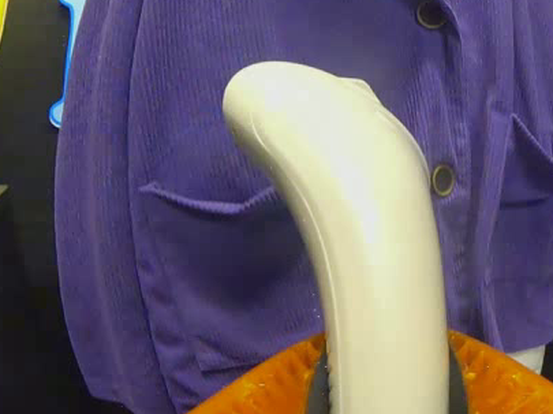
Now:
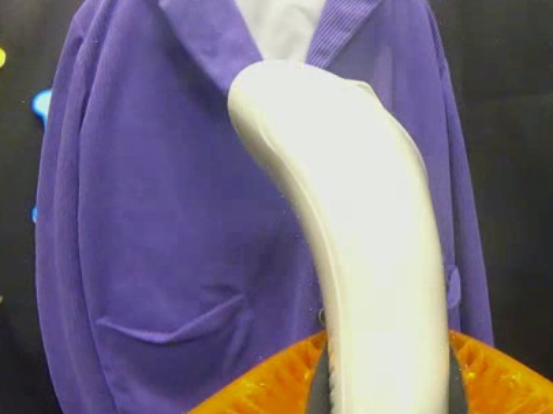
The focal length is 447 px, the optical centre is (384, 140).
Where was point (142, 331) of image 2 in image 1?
[204, 201]
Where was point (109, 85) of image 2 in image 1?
out of view
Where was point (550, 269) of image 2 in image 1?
out of view
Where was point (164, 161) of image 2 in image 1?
out of view
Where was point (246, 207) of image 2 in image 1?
[358, 36]
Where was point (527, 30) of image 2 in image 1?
out of view
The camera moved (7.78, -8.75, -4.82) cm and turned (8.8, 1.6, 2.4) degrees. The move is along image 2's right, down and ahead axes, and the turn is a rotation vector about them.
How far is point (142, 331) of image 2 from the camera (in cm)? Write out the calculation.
Match in image 1: (204, 201)
Lens distortion: too large to triangulate
Depth by eye ≈ 26.6 cm
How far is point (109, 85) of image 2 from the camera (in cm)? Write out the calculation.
Match in image 1: out of view, so can't triangulate
Depth by eye ≈ 28.0 cm
